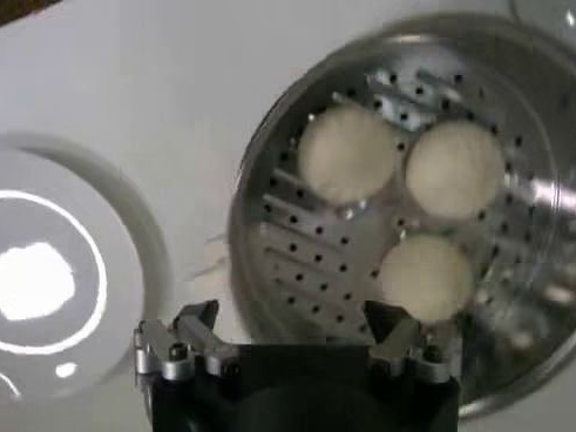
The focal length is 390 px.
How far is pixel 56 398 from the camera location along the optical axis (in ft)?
1.621

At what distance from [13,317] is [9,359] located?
0.060 m

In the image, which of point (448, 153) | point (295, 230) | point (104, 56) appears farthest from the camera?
point (104, 56)

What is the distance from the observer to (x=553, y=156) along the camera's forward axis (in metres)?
0.324

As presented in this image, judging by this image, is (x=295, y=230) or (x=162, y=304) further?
(x=162, y=304)

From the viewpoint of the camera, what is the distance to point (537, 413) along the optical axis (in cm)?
47.5

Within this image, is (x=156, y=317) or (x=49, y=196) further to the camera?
(x=156, y=317)

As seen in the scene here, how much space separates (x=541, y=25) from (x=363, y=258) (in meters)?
0.368

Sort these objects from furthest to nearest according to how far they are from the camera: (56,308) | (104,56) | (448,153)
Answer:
(56,308) > (104,56) > (448,153)

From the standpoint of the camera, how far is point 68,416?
0.509 metres

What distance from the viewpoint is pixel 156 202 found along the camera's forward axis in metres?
0.458

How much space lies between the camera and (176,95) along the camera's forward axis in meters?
0.434

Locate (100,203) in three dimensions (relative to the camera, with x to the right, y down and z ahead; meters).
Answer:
(-0.219, -0.014, 0.438)

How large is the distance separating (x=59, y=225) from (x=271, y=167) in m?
0.295

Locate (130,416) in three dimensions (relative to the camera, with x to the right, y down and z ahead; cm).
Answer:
(-21.8, 27.7, 51.9)

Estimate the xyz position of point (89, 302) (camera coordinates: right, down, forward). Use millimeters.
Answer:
(-252, 109, 475)

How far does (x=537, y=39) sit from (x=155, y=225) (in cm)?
40.9

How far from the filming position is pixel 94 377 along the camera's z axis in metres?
0.491

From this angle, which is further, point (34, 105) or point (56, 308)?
point (56, 308)

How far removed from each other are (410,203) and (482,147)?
2.92 inches

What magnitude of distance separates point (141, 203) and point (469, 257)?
0.360 meters

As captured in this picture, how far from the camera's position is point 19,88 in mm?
414

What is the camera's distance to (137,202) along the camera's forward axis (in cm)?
45.6
